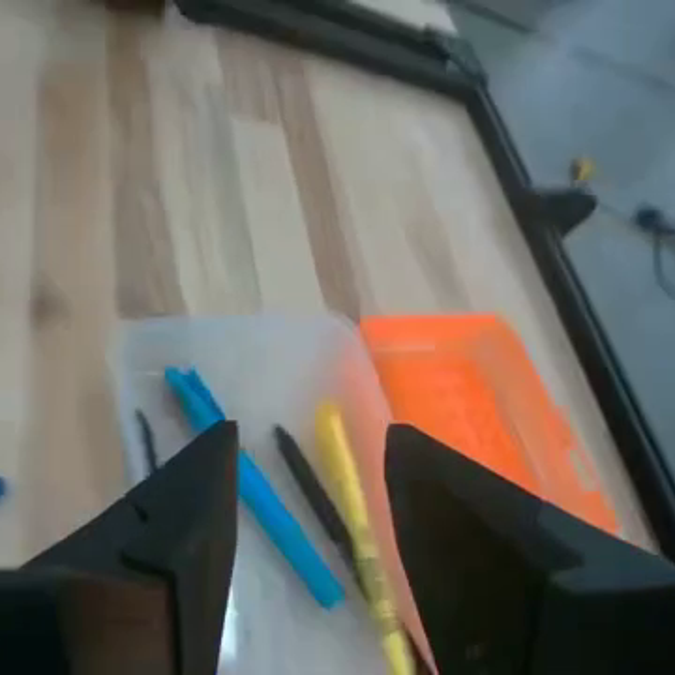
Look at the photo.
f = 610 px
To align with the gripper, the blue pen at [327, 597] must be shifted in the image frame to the left.
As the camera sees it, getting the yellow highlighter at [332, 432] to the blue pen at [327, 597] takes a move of 0.8 centimeters to the left, 6.6 centimeters down and 4.7 centimeters back.
